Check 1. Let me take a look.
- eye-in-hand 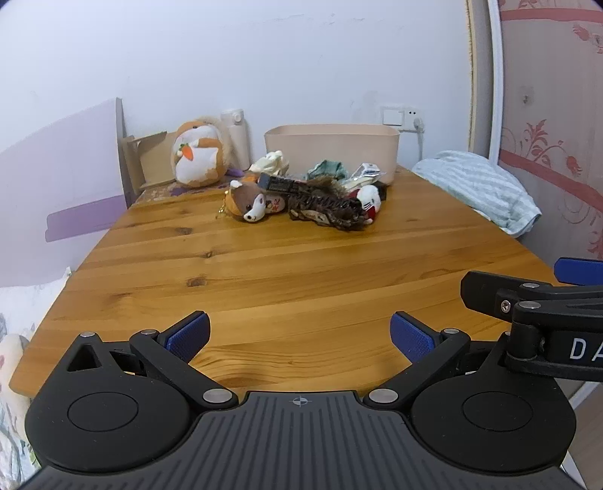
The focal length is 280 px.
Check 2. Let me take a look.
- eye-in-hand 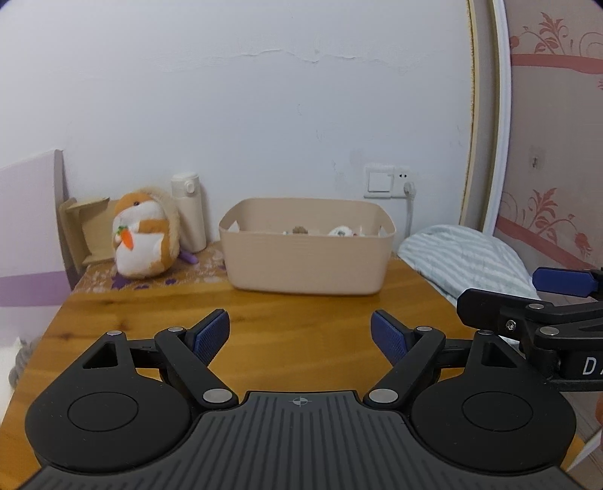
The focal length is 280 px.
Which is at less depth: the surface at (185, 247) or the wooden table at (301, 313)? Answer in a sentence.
Pretty sure it's the wooden table at (301, 313).
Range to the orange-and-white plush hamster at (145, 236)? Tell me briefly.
478 millimetres or so.
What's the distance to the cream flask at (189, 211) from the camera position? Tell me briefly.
Approximately 596 millimetres.
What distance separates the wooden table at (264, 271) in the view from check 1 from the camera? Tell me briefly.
Depth: 359 millimetres.
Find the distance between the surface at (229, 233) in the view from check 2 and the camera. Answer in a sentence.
Its depth is about 440 millimetres.
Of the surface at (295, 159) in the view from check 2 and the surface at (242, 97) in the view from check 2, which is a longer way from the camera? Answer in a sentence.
The farther one is the surface at (295, 159) in the view from check 2.
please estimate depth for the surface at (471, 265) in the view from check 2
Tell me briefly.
About 560 millimetres from the camera.
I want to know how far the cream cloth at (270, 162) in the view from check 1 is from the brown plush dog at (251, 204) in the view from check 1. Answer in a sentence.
My estimate is 86 millimetres.
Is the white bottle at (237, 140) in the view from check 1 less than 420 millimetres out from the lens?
no
